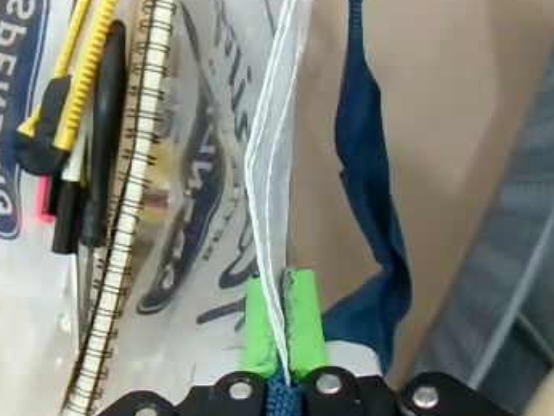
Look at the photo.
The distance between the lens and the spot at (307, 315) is 13.1 cm.
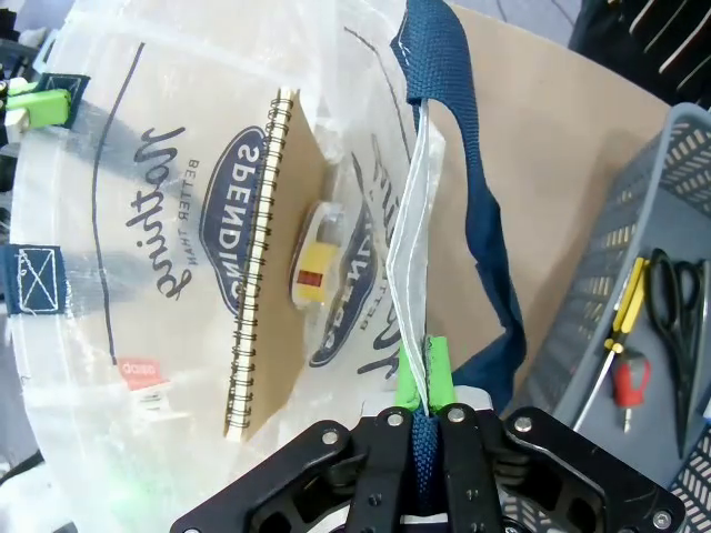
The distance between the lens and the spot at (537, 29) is 123.0 cm.
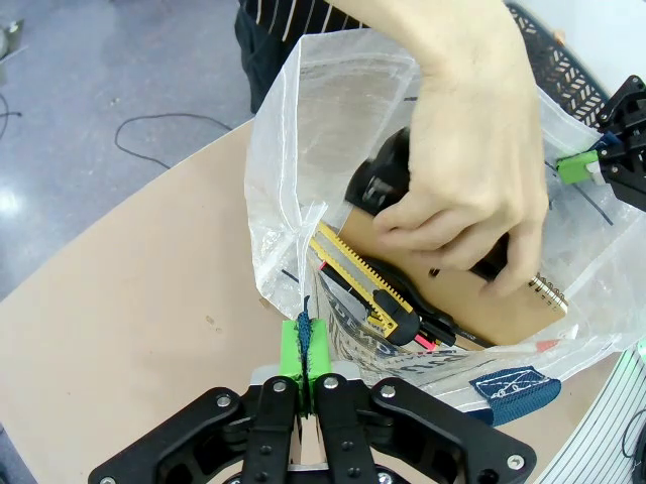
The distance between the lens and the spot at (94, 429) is 30.9 cm.
